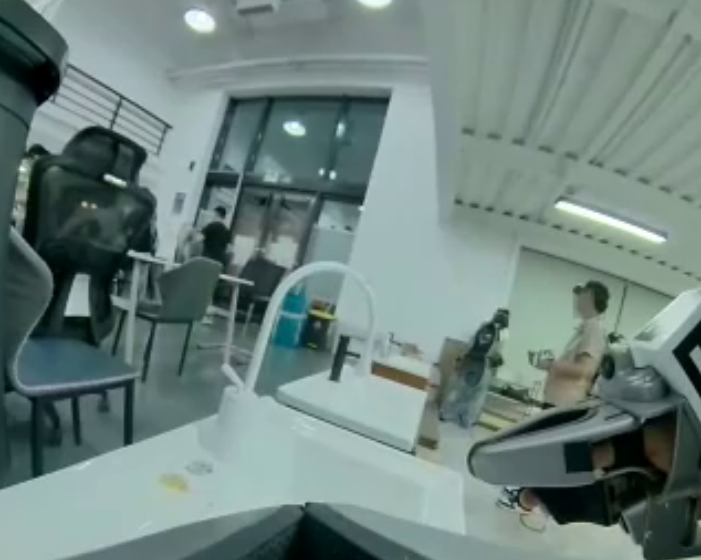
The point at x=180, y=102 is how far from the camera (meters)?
The point at x=180, y=102 is at a depth of 6.09 m.
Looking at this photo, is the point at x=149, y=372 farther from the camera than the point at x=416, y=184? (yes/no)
No
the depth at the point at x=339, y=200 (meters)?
From where the picture was taken, the point at x=339, y=200 is about 5.46 m away.
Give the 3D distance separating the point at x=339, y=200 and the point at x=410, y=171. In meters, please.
The segment joining the point at x=339, y=200 and the point at x=410, y=171 has a length of 1.20 m.
